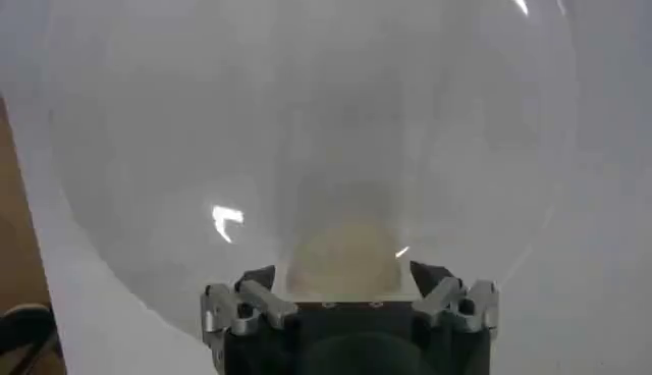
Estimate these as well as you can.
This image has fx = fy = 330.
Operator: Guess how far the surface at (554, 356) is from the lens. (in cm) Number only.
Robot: 28.0
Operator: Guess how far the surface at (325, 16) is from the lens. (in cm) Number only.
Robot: 19.7
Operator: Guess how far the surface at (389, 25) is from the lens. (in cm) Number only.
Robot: 20.1
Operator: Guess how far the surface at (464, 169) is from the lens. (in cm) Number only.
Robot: 22.8
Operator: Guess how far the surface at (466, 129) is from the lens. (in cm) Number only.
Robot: 22.1
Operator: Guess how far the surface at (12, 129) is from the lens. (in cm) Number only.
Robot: 20.1
